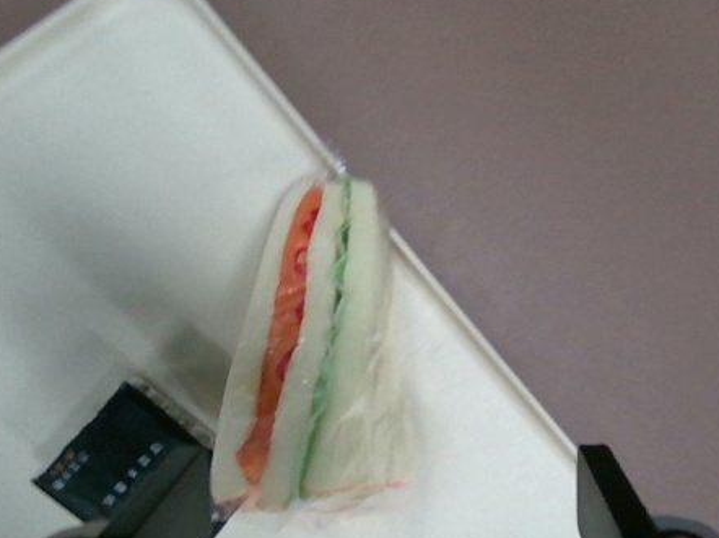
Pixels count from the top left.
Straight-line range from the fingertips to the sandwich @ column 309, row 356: 128 millimeters.
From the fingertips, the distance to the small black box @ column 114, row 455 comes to 172 millimeters.
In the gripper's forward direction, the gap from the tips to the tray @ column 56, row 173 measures 144 millimeters.
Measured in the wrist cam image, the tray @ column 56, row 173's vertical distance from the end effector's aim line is 65 millimeters up.
